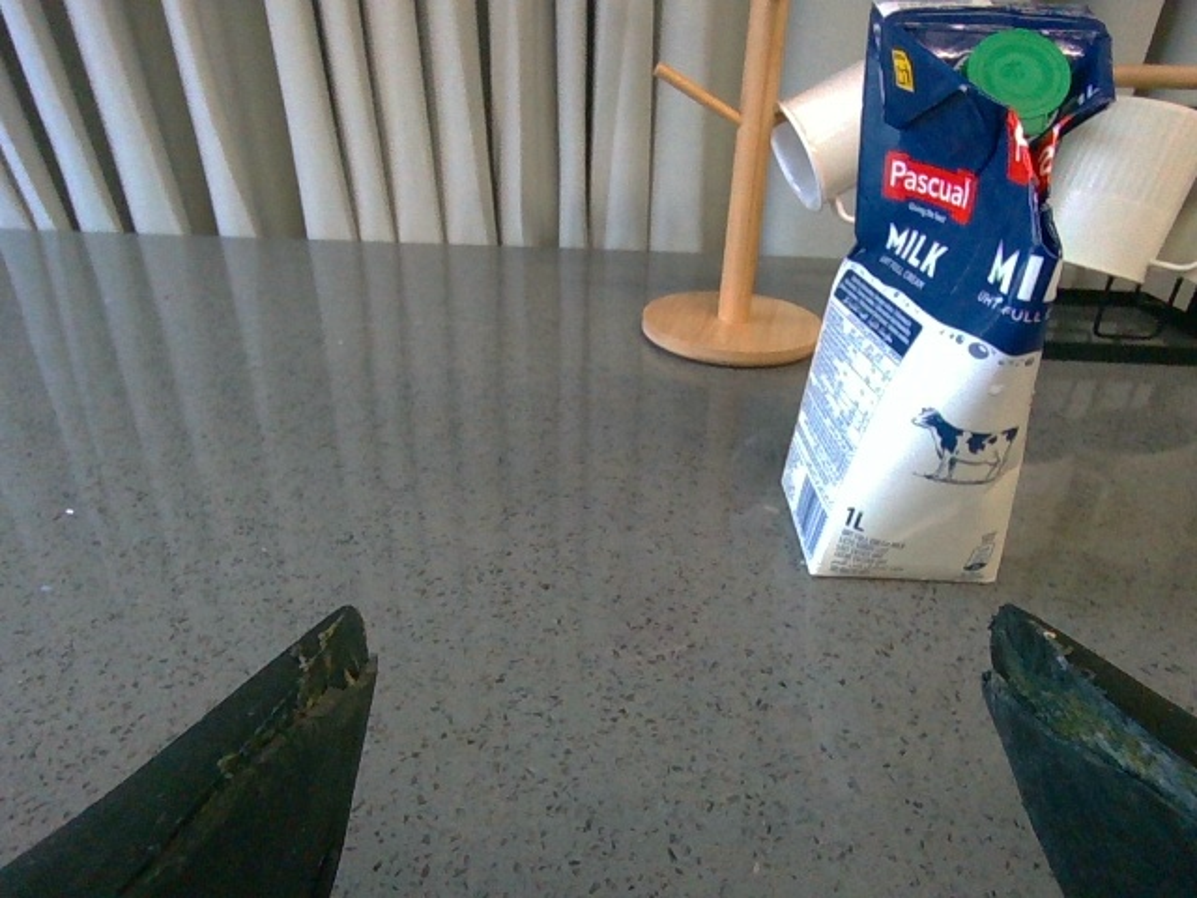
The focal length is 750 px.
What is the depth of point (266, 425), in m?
0.388
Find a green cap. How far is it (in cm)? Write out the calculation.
Position in the image: (1016, 64)
Endpoints: (987, 38), (1057, 105)
Span in pixels = sqrt((1057 - 987)^2 + (105 - 38)^2) = 97 px
Actual span ≈ 2.9 cm
Depth = focal length * actual span / span in pixels = 750 * 2.9 / 97 = 22.4 cm
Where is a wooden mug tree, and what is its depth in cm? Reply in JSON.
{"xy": [741, 328], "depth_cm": 50.8}
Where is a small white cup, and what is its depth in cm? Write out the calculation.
Position in the image: (1124, 169)
Endpoints: (1124, 98), (1124, 277)
Span in pixels = 277 - 98 = 179 px
Actual span ≈ 10.3 cm
Depth = focal length * actual span / span in pixels = 750 * 10.3 / 179 = 43.2 cm
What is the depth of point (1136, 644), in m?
0.266
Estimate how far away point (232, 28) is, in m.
0.650
